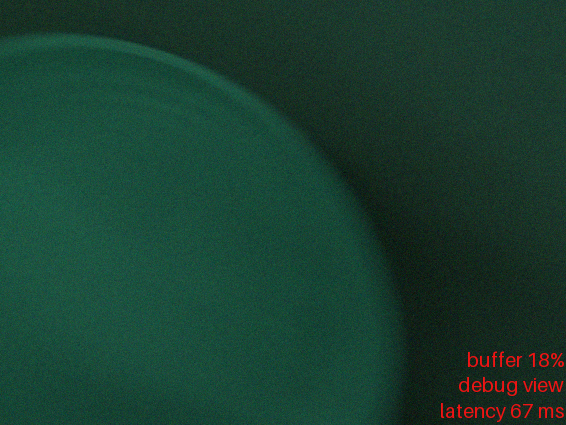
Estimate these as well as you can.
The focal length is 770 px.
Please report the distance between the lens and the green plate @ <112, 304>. ~27.2 centimeters.
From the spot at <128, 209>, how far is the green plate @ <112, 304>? ~3.5 centimeters.
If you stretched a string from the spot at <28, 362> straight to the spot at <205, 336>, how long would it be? ~6.8 centimeters.
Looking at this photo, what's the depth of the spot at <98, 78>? ~24.8 centimeters.
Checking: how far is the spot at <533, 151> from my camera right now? ~24.6 centimeters.
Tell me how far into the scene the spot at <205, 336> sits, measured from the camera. ~26.9 centimeters.
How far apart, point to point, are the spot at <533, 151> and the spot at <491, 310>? ~5.4 centimeters.
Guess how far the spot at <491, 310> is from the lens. ~25.7 centimeters.
